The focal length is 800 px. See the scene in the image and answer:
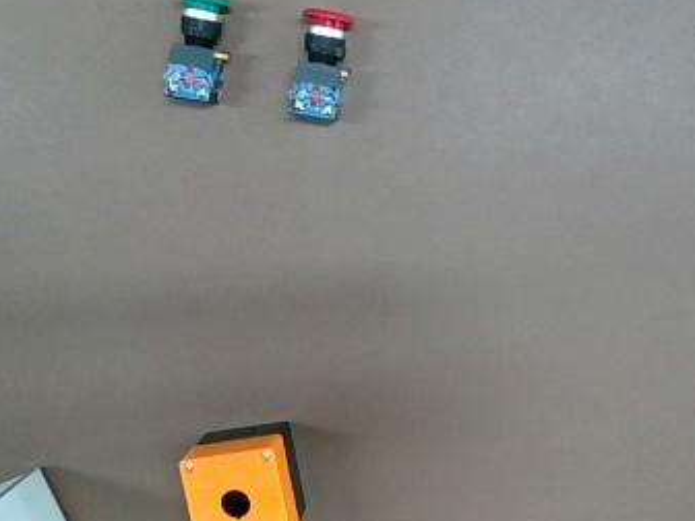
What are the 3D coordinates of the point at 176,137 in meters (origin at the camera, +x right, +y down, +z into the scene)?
(-0.130, -0.095, 0.639)

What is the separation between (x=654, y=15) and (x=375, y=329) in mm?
321

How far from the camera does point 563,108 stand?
597 millimetres

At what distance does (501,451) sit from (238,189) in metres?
0.30

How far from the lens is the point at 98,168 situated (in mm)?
650

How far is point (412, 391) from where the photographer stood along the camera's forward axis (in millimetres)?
639

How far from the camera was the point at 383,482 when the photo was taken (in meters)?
0.65

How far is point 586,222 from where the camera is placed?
1.984 feet

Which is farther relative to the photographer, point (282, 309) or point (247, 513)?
point (282, 309)

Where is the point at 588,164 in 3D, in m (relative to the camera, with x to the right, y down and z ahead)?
(0.185, -0.074, 0.599)

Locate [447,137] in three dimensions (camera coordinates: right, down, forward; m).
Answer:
(0.078, -0.094, 0.611)

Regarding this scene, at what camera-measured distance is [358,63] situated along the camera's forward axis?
614 millimetres

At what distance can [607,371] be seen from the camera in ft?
2.02

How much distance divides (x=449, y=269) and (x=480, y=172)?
3.12 inches

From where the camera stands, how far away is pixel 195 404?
66.3 cm

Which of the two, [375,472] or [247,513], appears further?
[375,472]

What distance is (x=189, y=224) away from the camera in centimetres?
64.6

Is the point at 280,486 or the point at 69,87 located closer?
the point at 280,486

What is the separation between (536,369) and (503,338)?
0.120 feet

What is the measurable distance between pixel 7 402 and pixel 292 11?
39.1 centimetres

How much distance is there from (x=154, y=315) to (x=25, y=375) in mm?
119
